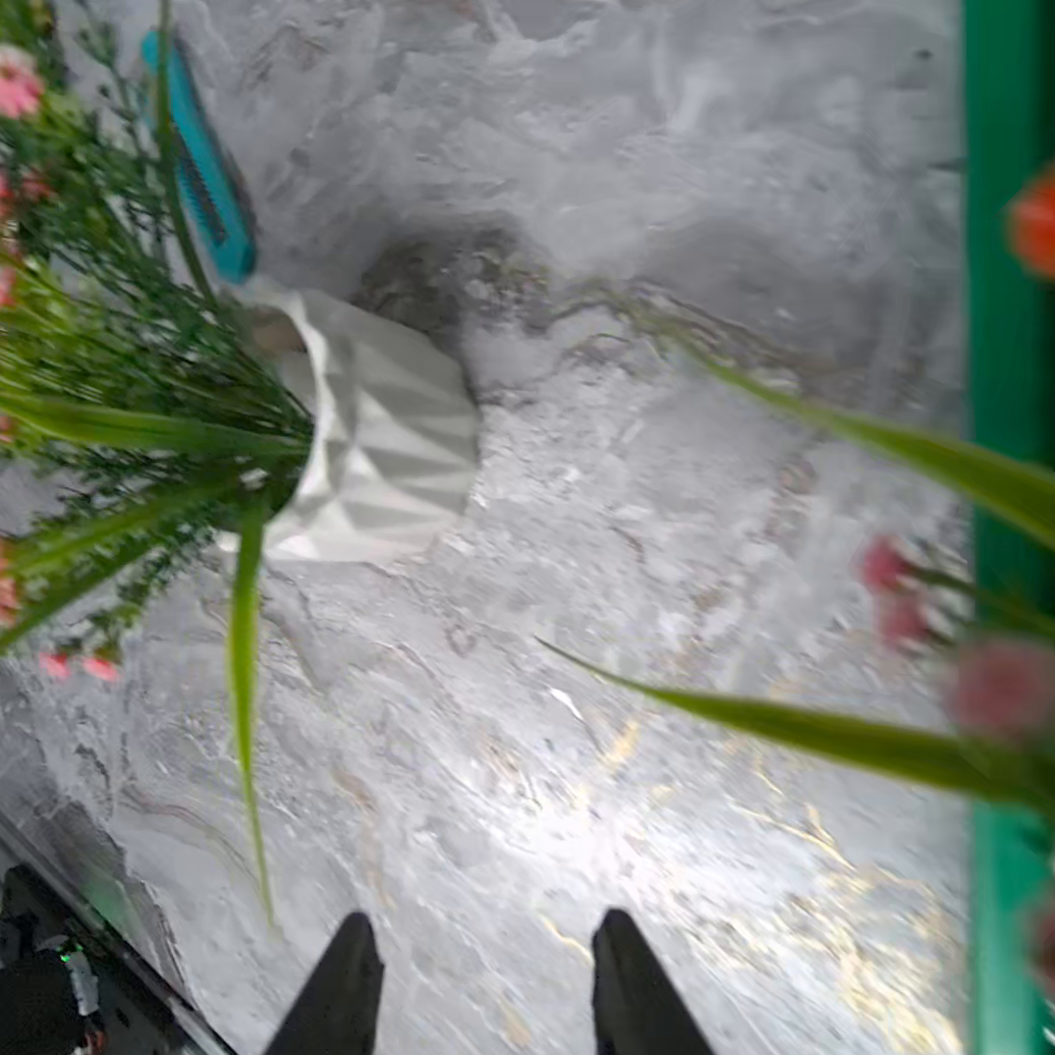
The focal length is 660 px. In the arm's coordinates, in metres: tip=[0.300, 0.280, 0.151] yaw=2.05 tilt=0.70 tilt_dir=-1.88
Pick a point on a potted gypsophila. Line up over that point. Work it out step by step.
Potted gypsophila: at (96, 370)
Spot straight below the gripper: (719, 752)
Gap right in the image ≈ -0.134 m
Gap up in the image ≈ 0.104 m
Image right, in the arm's axes = (cos(yaw), sin(yaw)) = (cos(2.05), sin(2.05)) = (-0.461, 0.887)
Image up, in the arm's axes = (-sin(yaw), cos(yaw)) = (-0.887, -0.461)
Move = gap right × image right + gap up × image up = -0.134 × (-0.461, 0.887) + 0.104 × (-0.887, -0.461) = (-0.030, -0.167) m
Target = tip + move = (0.300, 0.280) + (-0.030, -0.167) = (0.270, 0.113) m
Distance to move = √((-0.030)² + (-0.167)²) = 0.170 m
Already lined up (within 0.02 m)? 0.170 ≥ 0.02, so no
